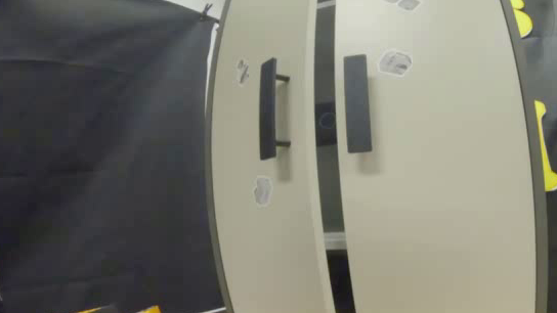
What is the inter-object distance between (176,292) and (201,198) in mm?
285

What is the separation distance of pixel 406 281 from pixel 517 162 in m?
0.195

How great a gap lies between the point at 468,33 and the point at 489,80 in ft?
0.247

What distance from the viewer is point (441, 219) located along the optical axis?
0.300 meters

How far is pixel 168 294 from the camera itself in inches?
30.87

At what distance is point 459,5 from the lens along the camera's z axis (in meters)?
0.329

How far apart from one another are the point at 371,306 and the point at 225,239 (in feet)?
0.764

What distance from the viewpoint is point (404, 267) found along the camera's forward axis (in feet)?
1.008

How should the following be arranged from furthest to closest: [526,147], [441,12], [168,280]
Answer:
[168,280]
[441,12]
[526,147]

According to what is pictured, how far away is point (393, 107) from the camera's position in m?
0.339

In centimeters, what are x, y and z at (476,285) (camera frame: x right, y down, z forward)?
(20.2, 15.6, 27.2)

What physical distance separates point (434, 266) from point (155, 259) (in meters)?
0.730

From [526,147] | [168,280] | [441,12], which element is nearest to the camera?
[526,147]

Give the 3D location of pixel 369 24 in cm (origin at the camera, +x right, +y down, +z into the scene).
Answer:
(9.4, -18.9, 36.9)

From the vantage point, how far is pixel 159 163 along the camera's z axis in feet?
2.813

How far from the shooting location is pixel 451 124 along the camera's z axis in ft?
1.025

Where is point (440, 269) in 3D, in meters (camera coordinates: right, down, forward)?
(0.165, 0.135, 0.291)

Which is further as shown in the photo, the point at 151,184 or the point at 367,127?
the point at 151,184

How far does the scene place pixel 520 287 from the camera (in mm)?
252

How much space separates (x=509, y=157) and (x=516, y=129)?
0.038m

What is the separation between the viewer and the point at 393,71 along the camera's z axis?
34.6cm

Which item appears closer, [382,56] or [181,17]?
[382,56]

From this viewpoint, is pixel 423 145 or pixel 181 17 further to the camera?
pixel 181 17
